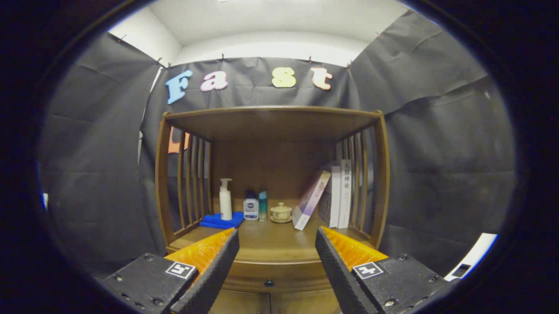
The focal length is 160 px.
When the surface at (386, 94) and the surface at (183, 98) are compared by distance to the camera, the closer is the surface at (386, 94).
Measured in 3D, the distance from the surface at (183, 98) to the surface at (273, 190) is 115.4 centimetres.
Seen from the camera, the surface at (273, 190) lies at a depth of 77.0 centimetres.
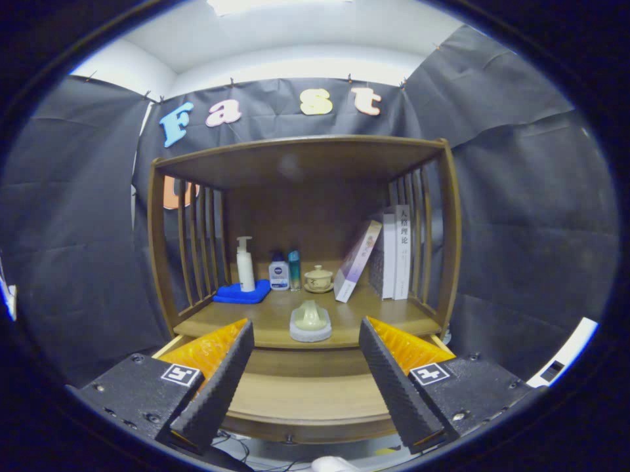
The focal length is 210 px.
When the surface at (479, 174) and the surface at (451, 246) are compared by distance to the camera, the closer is the surface at (451, 246).
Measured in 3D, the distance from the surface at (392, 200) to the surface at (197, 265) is 58.1 centimetres.
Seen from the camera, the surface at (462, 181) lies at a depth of 75.3 centimetres.
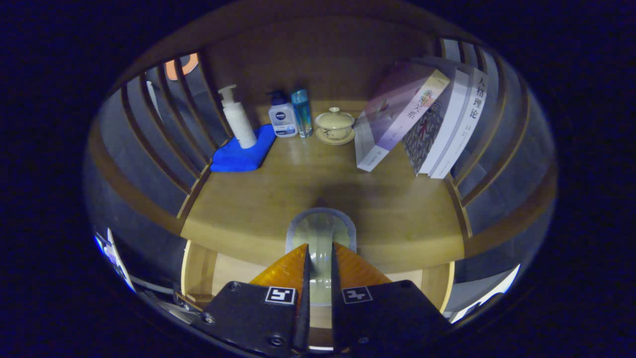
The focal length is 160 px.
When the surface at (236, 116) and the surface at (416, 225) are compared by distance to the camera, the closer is the surface at (416, 225).
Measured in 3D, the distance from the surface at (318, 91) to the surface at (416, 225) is 34.9 centimetres.
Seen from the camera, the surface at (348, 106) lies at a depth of 32.0 centimetres.
